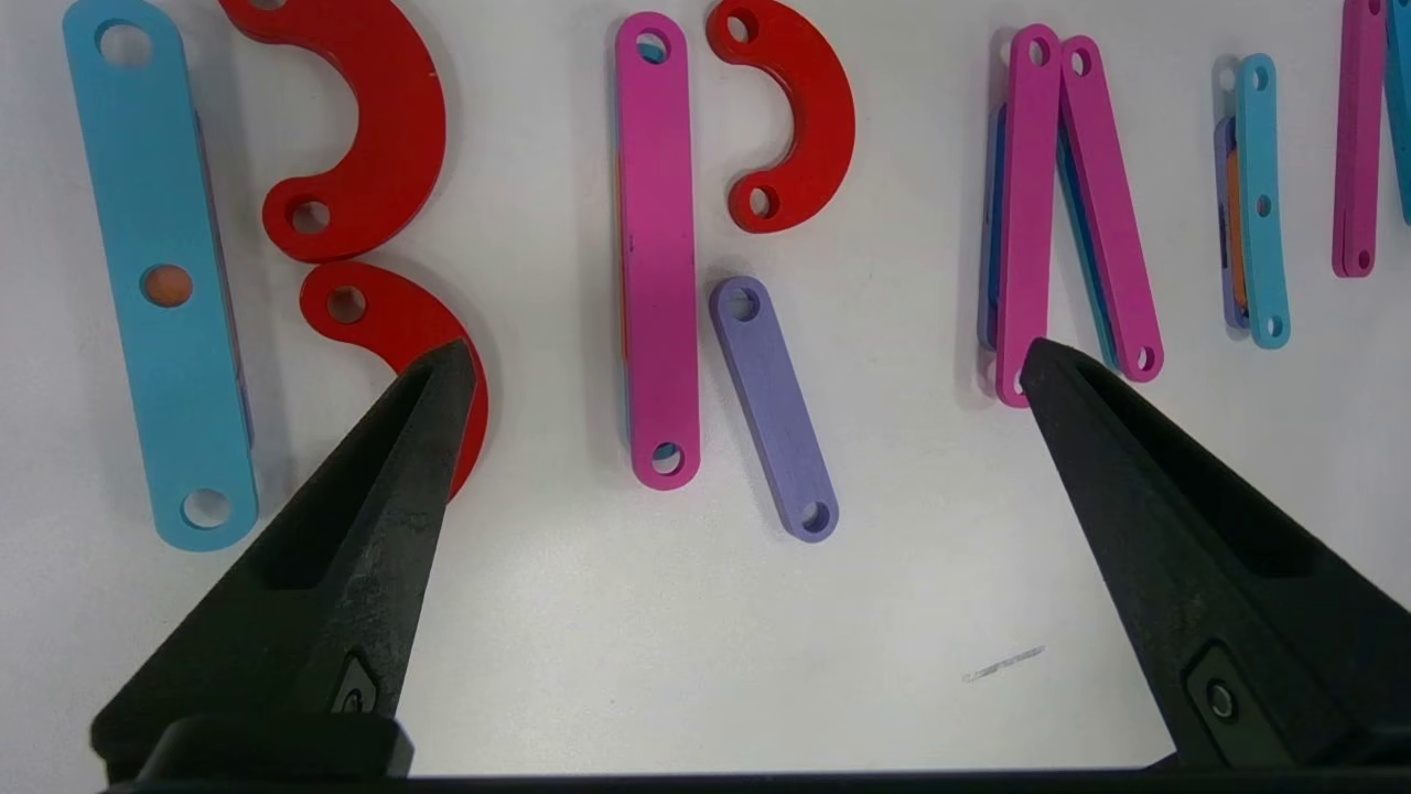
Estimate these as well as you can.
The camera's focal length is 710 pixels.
The z-distance from the camera to the purple strip at x=772, y=409 is 8.6 in.
Between the pink strip at x=657, y=253 and the light-blue strip at x=167, y=276, the one closer to the camera is the light-blue strip.
Taking its longest dimension, the purple strip at x=772, y=409 measures about 3.5 in.
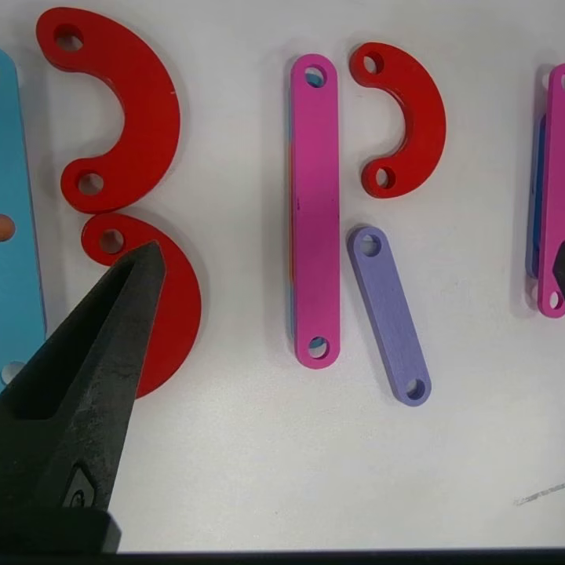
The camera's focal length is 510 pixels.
The z-distance from the camera to the pink strip at x=315, y=212 is 8.3 in.
Taking its longest dimension, the pink strip at x=315, y=212 measures about 5.2 in.
